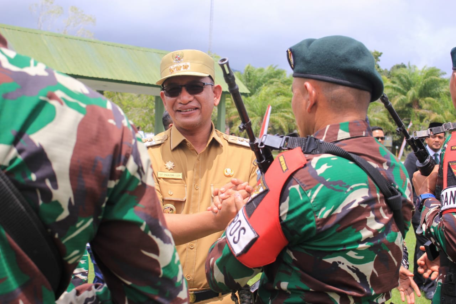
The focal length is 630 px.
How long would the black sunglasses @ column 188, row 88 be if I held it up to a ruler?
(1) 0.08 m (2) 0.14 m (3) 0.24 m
2
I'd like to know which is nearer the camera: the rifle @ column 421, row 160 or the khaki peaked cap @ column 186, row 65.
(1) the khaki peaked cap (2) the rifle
1
